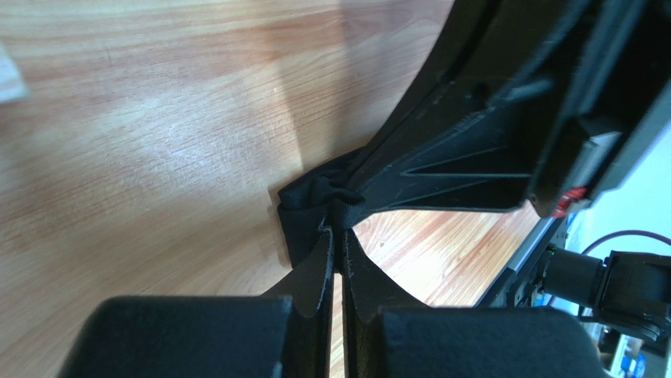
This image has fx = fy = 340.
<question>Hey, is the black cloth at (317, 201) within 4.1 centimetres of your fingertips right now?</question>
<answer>Yes</answer>
